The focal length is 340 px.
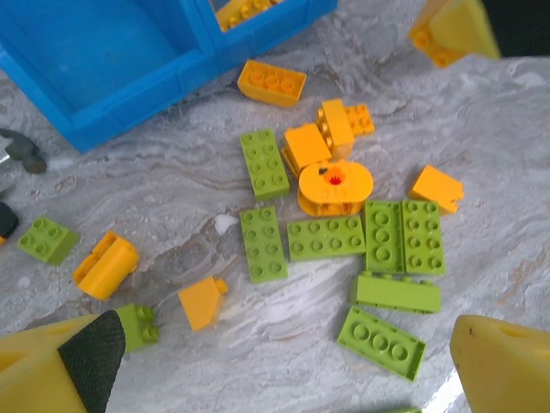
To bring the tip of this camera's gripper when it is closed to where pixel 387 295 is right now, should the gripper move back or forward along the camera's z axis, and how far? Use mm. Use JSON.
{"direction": "forward", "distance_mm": 162}

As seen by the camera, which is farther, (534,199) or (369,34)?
(369,34)

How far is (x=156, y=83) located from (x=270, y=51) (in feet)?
0.472

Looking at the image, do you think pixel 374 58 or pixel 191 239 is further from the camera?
pixel 374 58

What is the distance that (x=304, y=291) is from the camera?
28.7 centimetres

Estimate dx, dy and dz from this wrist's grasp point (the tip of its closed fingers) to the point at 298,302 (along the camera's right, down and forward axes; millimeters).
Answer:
(15, 45, 191)

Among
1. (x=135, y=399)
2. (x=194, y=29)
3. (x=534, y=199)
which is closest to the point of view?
(x=135, y=399)

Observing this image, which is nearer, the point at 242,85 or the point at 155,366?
the point at 155,366

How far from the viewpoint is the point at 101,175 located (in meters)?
0.325

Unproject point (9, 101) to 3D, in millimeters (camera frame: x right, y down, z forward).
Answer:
(-287, -112, 355)

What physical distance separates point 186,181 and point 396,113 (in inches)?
8.88

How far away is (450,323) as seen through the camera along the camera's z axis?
10.93 inches

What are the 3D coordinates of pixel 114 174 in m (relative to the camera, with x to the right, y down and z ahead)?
(-0.159, -0.032, 0.325)

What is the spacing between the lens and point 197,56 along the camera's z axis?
0.306 metres

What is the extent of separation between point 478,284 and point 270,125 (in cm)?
24.2

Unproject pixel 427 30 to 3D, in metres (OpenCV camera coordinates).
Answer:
(0.085, -0.101, 0.191)

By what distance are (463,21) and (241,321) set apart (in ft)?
0.816

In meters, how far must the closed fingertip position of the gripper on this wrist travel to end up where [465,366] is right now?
0.048

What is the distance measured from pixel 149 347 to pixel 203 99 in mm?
244

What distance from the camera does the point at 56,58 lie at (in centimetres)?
37.1

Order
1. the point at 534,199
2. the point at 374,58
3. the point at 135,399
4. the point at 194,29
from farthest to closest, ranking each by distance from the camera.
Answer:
the point at 374,58 → the point at 534,199 → the point at 194,29 → the point at 135,399

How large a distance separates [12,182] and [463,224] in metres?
0.429

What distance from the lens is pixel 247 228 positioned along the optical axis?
0.971ft

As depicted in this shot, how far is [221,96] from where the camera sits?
1.172 feet

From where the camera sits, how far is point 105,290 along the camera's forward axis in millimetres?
265

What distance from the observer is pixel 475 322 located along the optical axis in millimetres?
83

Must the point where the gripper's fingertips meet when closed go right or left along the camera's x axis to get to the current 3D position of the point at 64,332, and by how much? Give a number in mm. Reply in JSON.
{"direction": "left", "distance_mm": 52}
